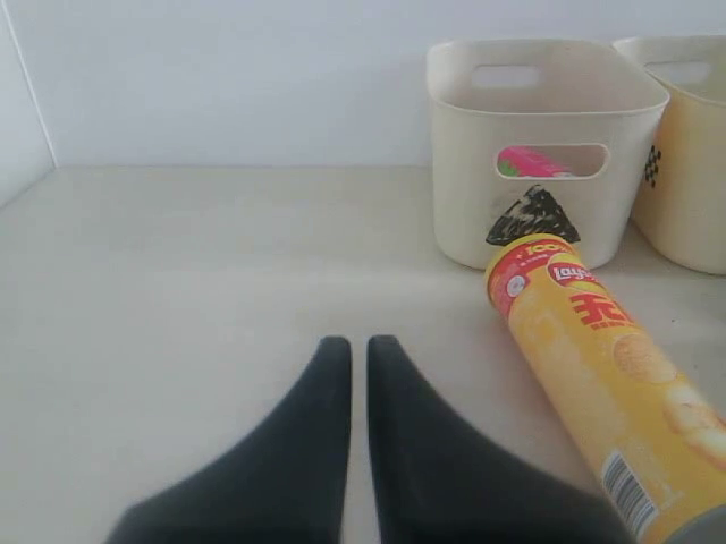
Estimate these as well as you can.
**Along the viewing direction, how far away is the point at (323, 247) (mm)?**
518 millimeters

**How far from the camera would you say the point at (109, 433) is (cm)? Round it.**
33 centimeters

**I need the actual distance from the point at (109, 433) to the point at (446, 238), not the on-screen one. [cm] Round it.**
29 centimeters

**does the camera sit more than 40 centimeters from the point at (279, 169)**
yes

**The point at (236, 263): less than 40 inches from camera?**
yes

